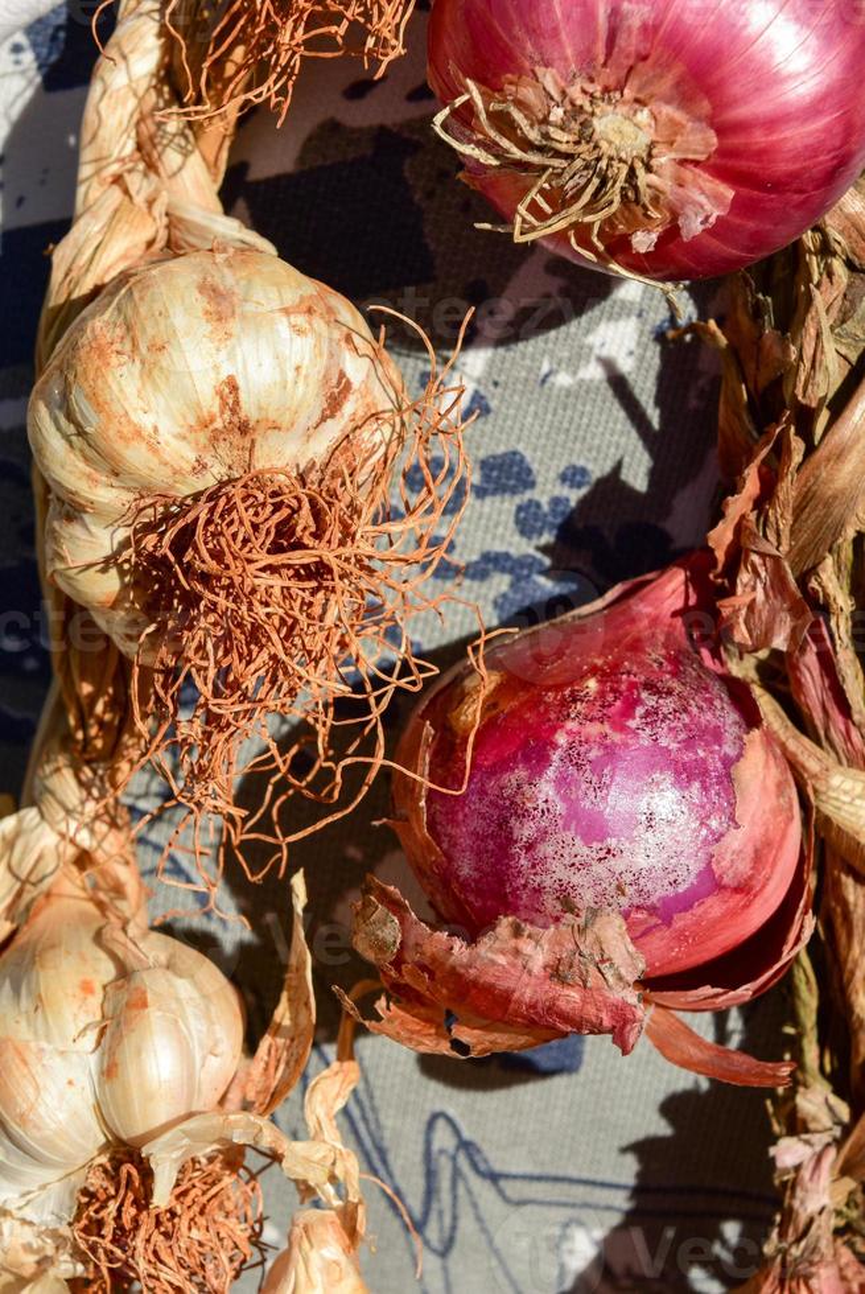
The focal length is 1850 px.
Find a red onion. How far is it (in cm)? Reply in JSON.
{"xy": [593, 840], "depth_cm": 27.7}
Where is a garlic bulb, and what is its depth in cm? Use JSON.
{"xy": [246, 522], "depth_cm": 27.6}
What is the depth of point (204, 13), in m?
0.301
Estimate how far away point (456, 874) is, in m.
0.285
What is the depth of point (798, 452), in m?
0.288
